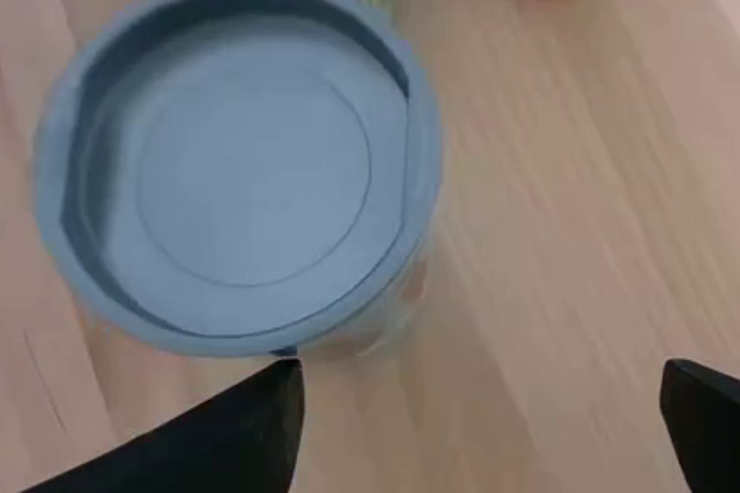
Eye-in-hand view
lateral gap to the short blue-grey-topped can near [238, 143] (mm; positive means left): +44
